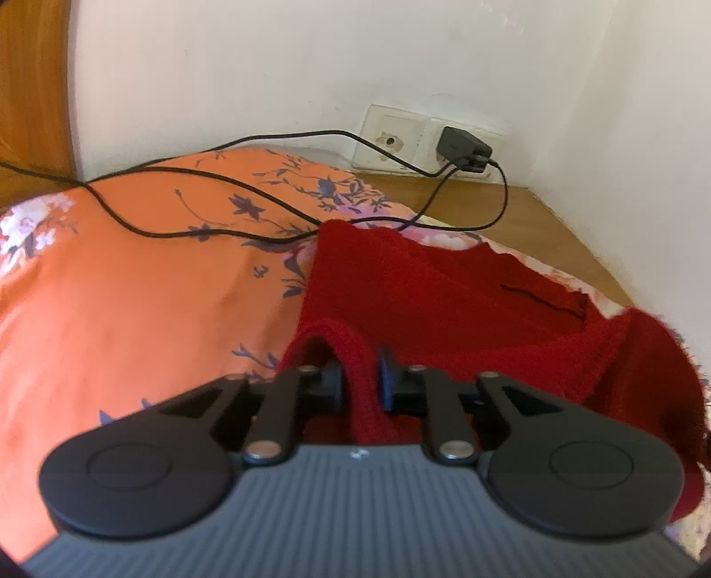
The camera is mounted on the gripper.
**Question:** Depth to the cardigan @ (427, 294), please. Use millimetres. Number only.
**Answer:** 244

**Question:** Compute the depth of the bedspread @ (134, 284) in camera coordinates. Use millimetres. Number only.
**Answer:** 198

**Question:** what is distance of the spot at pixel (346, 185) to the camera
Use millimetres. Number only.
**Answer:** 352

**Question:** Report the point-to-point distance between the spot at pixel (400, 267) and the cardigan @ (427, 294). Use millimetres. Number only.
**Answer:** 29

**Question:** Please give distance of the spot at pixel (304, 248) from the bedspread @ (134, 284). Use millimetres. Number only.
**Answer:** 145

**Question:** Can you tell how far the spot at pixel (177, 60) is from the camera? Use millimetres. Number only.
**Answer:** 230

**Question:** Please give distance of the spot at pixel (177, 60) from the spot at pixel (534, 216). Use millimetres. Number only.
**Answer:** 586

